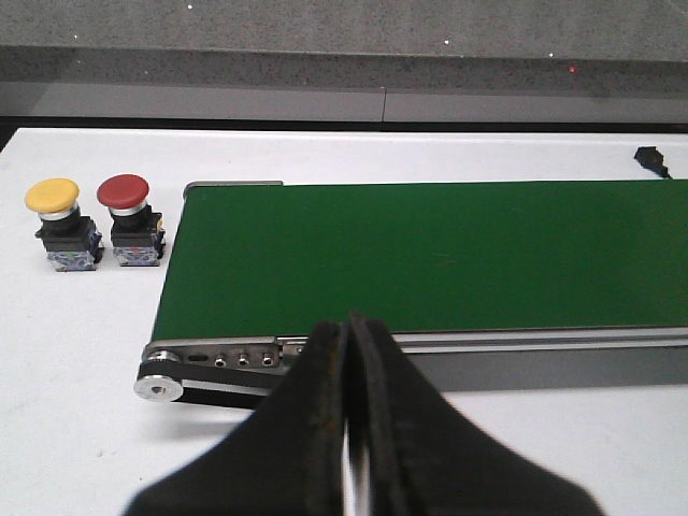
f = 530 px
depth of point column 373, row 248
The depth is 38.3cm.
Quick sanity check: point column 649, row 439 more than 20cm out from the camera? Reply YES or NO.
YES.
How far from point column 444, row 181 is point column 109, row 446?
I'd say 38.5cm.
